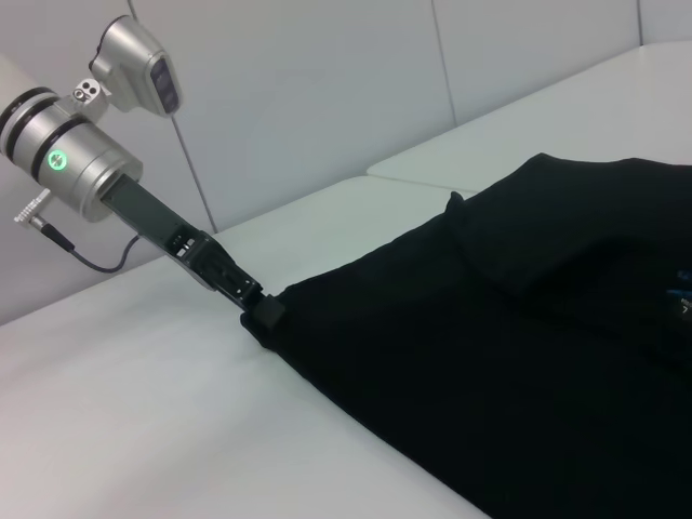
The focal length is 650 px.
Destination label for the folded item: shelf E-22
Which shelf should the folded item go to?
Shelf E-22
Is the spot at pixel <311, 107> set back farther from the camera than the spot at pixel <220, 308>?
Yes.
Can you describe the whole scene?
A silver robot arm with a dark gripper reaches down from the upper left to the corner of a black piece of fabric. The fabric is spread over a white surface, with pale panels behind it. A small green light glows on the arm, and a thin dark cable is attached to it.
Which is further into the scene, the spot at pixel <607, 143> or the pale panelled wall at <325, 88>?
The pale panelled wall at <325, 88>.
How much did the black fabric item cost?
The photo can't tell that.
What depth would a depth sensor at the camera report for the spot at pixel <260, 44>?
78.5 centimeters.
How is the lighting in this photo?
The scene is brightly and fairly evenly lit, though the black fabric shows little detail.
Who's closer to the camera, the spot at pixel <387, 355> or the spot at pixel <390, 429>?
The spot at pixel <390, 429>.
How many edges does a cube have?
Twelve edges
